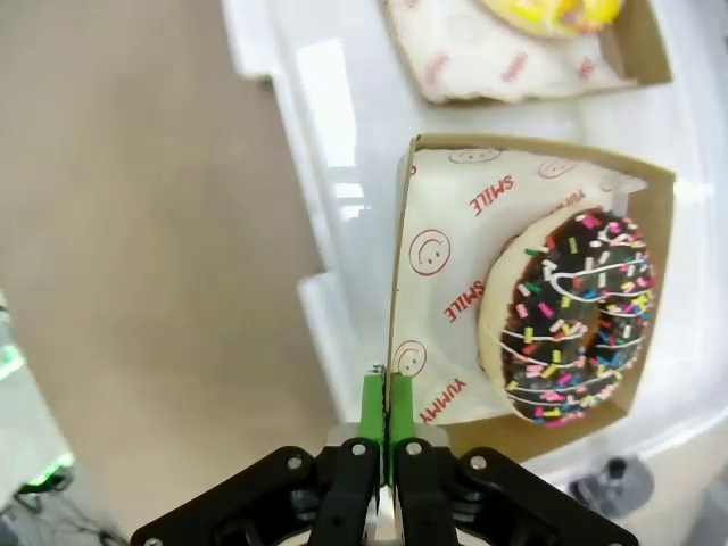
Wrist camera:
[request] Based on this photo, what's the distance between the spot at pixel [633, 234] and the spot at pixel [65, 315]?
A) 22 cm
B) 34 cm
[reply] B
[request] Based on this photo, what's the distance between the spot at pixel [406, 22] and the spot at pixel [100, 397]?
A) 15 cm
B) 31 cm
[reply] B
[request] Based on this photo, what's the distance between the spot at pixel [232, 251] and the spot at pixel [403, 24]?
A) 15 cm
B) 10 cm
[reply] A
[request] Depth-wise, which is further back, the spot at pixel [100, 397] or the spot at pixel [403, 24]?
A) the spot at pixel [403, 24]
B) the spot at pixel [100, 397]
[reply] B
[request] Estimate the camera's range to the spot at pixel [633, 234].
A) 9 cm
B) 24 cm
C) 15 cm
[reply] C
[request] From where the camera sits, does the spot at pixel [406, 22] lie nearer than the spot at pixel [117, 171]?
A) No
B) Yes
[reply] B
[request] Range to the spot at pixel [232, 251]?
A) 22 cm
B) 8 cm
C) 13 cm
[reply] A
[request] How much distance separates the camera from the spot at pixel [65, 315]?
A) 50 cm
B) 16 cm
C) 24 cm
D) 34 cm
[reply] C
